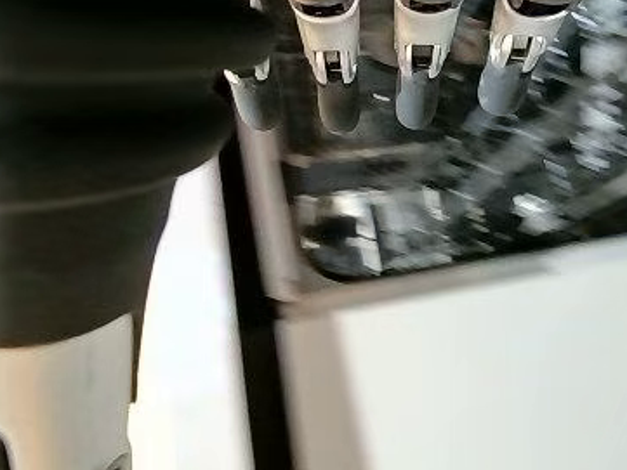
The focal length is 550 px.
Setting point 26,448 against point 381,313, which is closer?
point 26,448

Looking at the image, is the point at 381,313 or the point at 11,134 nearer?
the point at 11,134

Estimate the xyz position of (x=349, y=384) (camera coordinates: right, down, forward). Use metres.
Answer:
(0.020, 0.081, 0.289)

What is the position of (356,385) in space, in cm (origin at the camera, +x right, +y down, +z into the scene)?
(2.4, 8.2, 29.0)

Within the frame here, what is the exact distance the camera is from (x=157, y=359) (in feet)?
0.871

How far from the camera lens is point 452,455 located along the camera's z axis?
283mm

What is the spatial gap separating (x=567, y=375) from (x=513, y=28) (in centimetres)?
24.2

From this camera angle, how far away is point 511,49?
0.469 ft

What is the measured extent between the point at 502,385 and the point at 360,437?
8.8 cm

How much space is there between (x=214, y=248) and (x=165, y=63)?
0.787ft

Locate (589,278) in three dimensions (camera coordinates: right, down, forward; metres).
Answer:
(0.174, 0.028, 0.337)

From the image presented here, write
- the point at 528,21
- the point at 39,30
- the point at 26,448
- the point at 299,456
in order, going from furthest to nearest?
the point at 299,456 > the point at 528,21 > the point at 26,448 > the point at 39,30

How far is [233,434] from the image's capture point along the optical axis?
0.840 ft

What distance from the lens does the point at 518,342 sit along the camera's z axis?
12.31 inches

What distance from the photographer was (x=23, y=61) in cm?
4.8

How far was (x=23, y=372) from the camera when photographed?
6.4 centimetres

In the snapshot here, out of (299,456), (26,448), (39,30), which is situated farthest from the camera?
(299,456)

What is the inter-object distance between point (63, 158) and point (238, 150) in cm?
31.9

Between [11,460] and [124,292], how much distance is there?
0.089 feet

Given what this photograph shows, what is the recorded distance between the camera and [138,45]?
0.053 metres

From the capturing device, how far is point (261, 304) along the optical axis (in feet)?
1.068

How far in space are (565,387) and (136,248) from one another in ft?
1.006
